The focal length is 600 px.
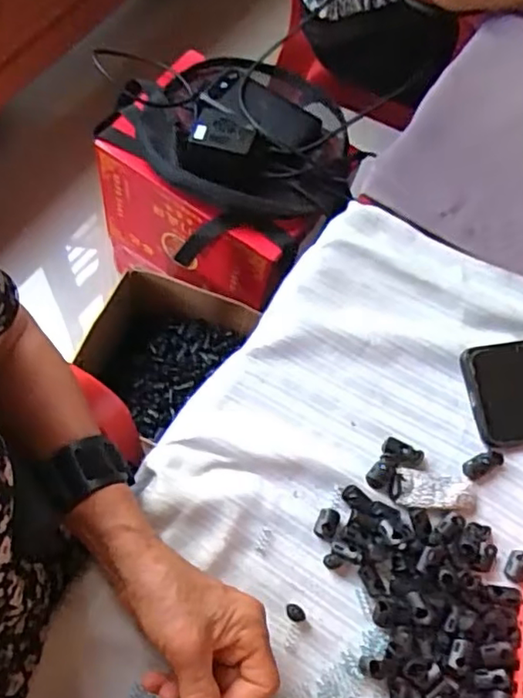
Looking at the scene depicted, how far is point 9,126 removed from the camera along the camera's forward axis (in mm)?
1225

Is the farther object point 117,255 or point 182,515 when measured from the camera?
point 117,255

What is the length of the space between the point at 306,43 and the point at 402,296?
1.544 feet

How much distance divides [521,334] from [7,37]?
780 millimetres

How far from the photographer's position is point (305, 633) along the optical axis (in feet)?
1.26

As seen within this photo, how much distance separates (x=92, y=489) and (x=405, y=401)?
24.0 centimetres

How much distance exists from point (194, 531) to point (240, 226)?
0.43m

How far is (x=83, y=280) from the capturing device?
8.951ft

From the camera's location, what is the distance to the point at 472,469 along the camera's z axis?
444mm

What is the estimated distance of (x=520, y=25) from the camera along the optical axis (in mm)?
608

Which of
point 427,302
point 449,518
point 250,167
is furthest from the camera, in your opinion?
point 250,167

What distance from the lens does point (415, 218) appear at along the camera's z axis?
525mm

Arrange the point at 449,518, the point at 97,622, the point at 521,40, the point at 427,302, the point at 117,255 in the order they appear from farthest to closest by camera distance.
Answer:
the point at 117,255, the point at 521,40, the point at 427,302, the point at 449,518, the point at 97,622

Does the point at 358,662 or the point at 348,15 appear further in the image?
the point at 348,15

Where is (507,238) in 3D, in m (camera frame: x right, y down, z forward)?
(0.189, -0.083, 0.525)

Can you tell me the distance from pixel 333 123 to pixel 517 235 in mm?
361

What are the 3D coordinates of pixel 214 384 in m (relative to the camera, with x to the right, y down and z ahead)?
(-0.037, 0.028, 0.447)

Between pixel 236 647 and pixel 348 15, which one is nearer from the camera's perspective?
pixel 236 647

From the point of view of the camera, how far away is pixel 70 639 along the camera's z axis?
1.163ft

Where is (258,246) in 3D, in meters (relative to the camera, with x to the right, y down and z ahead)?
(-0.009, -0.118, 0.745)

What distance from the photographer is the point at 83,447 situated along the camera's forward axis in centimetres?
36.7

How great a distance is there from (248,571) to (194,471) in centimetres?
7.8

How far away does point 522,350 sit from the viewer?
0.48m
